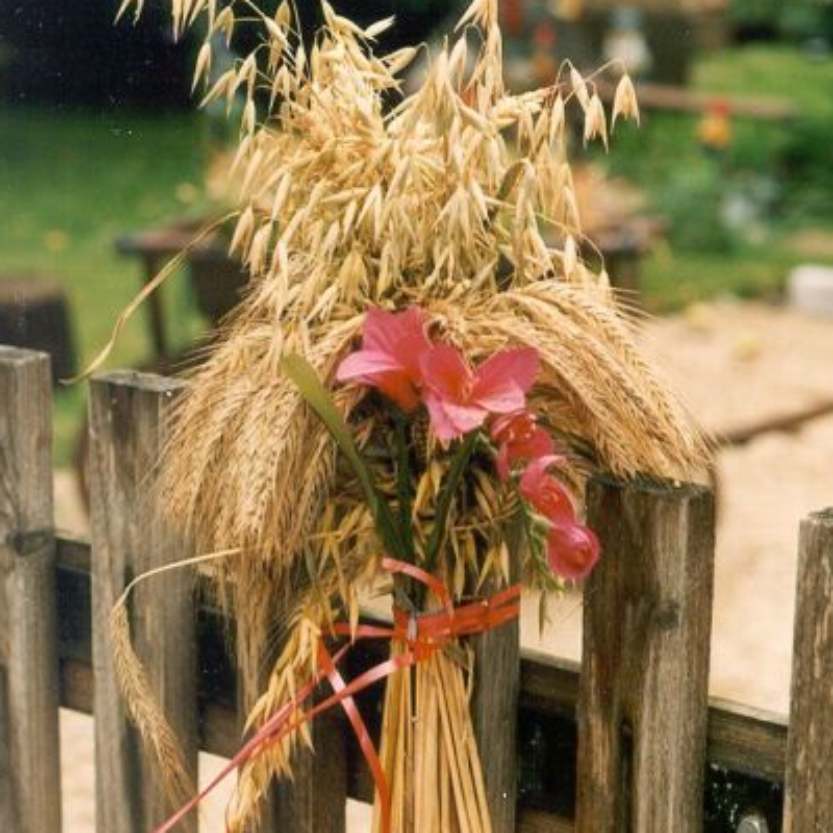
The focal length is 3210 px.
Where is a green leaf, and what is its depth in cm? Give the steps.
Location: (344, 446)
Endpoints: (292, 352), (413, 561)
Span in pixels = √((413 − 292)² + (561 − 352)²) = 241 px
Actual span ≈ 10.5 cm
Distance = focal length × actual span ÷ span in pixels = 3210 × 10.5 ÷ 241 = 139.9 cm
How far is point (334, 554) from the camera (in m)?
1.488
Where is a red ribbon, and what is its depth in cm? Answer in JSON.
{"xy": [290, 721], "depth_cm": 151.0}
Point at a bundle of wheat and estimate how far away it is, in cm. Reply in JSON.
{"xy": [421, 498], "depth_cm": 145.8}
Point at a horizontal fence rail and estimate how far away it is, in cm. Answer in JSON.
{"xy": [725, 788], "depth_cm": 152.3}
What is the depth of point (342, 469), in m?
1.483
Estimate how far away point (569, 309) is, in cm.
144.2
